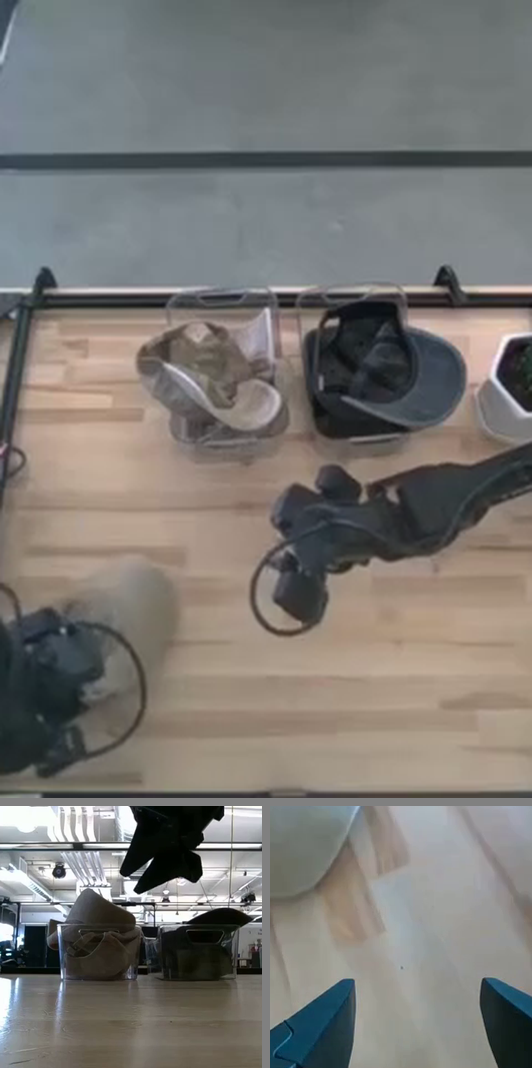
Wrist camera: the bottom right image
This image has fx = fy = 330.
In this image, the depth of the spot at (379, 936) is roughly 260 mm.
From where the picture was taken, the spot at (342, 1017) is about 84 mm away.
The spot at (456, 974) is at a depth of 241 mm.
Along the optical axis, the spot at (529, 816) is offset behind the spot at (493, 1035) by 177 mm.
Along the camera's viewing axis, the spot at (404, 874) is 274 mm out.
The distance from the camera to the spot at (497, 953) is 242 mm.
